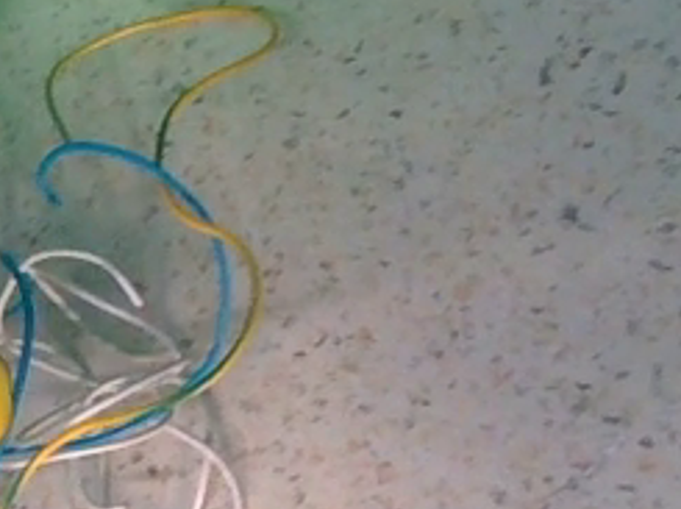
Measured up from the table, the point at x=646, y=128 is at 0 millimetres.
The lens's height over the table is 204 millimetres.
